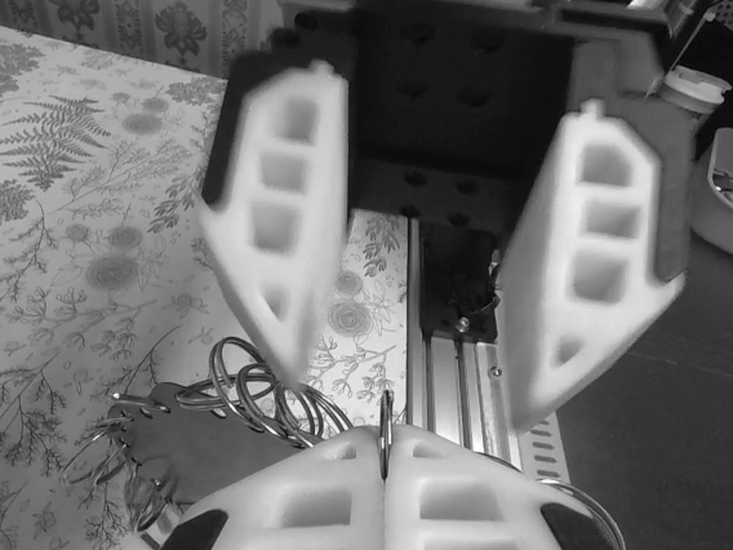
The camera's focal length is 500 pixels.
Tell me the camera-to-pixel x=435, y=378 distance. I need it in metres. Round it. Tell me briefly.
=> It's about 0.42 m away.
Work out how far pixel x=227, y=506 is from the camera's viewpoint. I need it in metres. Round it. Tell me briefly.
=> Roughly 0.07 m from the viewpoint.
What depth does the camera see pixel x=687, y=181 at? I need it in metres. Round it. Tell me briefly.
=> Around 0.10 m.
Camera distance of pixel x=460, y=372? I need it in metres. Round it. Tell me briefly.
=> 0.44 m from the camera.
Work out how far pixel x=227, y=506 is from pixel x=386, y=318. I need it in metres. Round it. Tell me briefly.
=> 0.39 m or so.
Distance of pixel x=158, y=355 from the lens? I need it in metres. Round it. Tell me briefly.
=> It's 0.38 m away.
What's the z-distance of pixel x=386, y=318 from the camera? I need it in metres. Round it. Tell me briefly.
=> Around 0.45 m.
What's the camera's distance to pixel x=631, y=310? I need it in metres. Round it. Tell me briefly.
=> The camera is 0.09 m from pixel x=631, y=310.
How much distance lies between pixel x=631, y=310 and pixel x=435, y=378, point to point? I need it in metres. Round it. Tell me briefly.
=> 0.34 m or so.
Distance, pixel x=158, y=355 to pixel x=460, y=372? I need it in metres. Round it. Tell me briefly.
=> Looks like 0.25 m.
